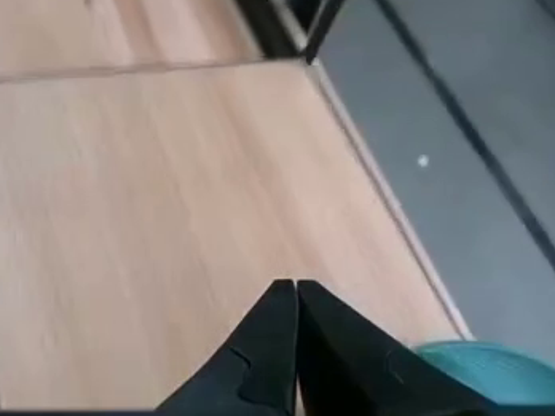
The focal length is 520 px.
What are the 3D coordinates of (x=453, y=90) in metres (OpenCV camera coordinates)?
(0.682, -0.458, 2.055)

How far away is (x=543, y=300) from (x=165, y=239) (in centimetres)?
165.8

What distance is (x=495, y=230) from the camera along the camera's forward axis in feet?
5.620

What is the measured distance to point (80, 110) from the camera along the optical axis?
0.246 m

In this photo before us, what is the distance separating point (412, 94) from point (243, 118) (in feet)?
5.849

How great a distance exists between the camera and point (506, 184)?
6.123 ft

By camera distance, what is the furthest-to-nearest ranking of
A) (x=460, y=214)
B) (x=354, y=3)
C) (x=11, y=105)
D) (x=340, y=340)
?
(x=354, y=3) > (x=460, y=214) > (x=11, y=105) > (x=340, y=340)

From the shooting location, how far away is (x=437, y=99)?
1984 millimetres

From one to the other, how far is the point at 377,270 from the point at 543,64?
98.95 inches

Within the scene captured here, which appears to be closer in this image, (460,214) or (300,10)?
(300,10)

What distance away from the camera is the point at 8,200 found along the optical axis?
8.27 inches

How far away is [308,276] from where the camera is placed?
24.1 cm

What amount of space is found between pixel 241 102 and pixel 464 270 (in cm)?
142.6

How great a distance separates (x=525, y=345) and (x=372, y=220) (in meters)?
1.435

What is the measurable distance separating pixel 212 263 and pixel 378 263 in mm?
85

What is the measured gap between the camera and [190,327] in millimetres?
209

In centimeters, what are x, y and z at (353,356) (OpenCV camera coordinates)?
(1.0, 2.0, 7.2)

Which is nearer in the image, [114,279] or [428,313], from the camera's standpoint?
[114,279]

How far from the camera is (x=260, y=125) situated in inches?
11.04

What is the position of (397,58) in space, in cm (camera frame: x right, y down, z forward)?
(46.4, -58.0, 204.0)

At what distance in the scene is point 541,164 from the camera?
1987 millimetres

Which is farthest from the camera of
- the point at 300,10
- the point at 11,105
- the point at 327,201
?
the point at 300,10

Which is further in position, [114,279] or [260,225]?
[260,225]
